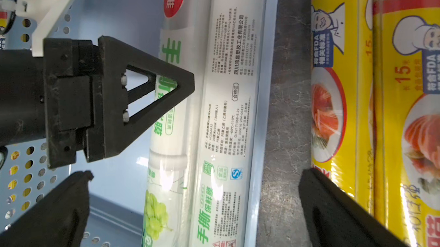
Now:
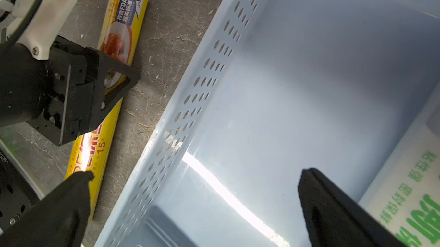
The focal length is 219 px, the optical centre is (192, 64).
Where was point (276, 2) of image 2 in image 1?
out of view
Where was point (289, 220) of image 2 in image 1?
[146, 139]
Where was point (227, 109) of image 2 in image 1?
hidden
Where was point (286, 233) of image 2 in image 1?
[147, 150]
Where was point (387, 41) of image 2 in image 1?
out of view
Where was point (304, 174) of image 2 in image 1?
on the gripper
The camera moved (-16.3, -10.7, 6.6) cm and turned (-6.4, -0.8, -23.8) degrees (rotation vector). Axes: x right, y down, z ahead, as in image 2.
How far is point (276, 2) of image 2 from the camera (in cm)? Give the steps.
Same point in image 1: out of view, so can't triangulate
Estimated depth ≈ 21.4 cm
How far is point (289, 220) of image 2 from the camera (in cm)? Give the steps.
Same point in image 1: (146, 139)
Lens distortion: small, but non-square pixels can throw off triangulation
Estimated depth ≈ 19.9 cm
